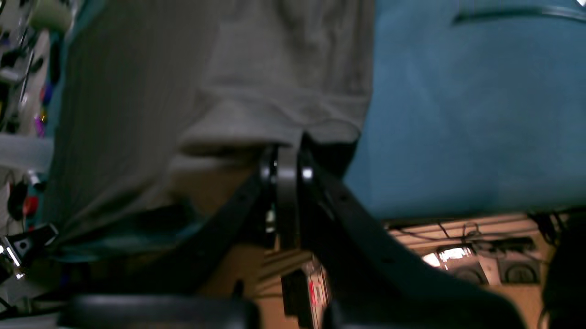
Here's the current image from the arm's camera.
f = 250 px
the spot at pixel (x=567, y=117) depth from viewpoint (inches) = 6
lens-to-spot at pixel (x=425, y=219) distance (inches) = 7
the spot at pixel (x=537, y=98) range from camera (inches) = 6
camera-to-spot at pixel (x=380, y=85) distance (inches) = 8
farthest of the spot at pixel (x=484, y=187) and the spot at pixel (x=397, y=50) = spot at pixel (x=397, y=50)
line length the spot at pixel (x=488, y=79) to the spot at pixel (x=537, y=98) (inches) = 1
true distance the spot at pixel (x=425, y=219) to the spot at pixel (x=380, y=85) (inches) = 4
